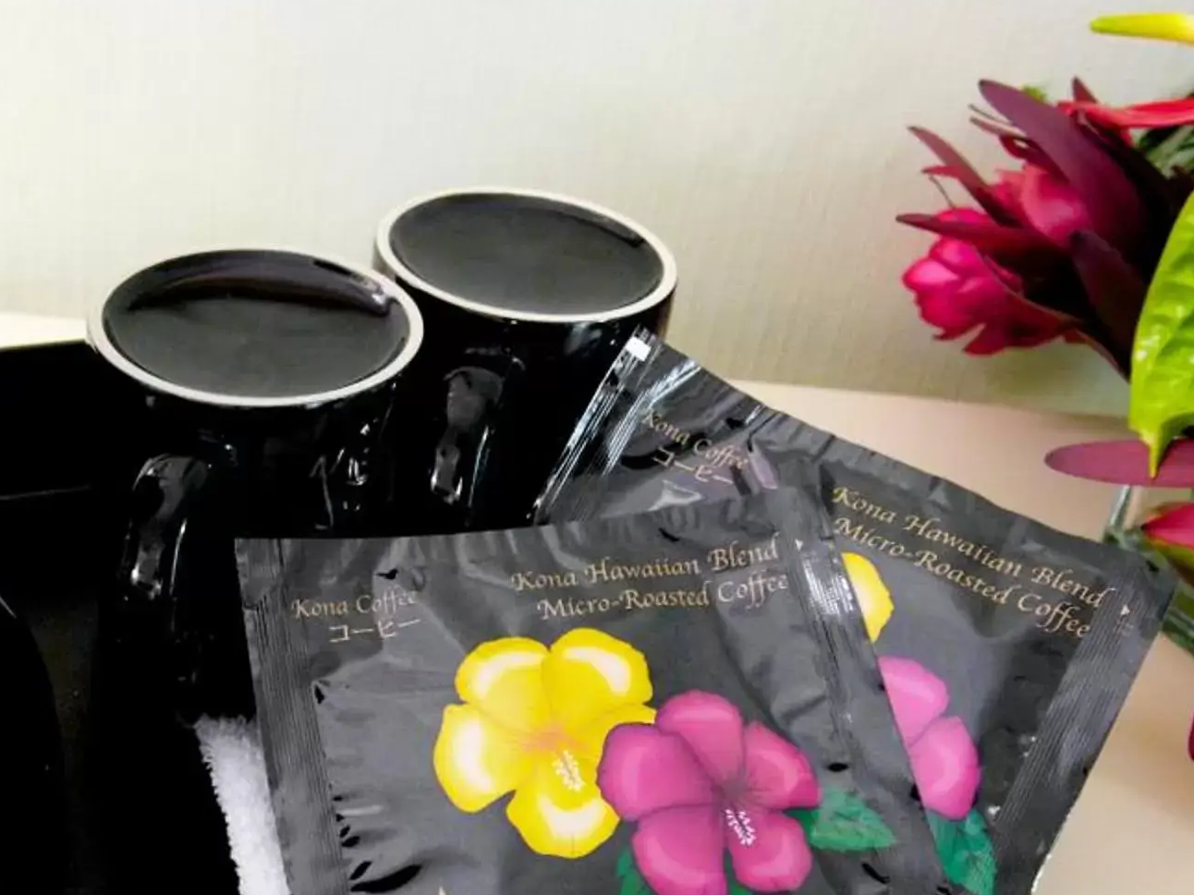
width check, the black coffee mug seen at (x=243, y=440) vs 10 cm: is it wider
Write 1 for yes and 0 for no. 0
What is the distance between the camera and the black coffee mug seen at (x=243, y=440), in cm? 41.8
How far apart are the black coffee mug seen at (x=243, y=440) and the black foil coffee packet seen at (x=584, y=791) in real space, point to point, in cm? 10.4
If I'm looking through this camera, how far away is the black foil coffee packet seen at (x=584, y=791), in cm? 41.1
